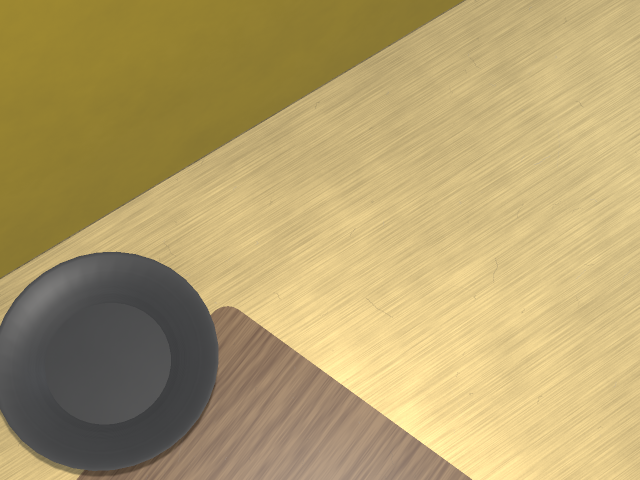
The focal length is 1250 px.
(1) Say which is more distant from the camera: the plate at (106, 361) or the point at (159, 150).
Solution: Farther: the point at (159, 150)
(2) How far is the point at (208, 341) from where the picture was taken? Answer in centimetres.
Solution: That's 88.9 centimeters.
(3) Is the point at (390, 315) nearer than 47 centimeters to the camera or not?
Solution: No
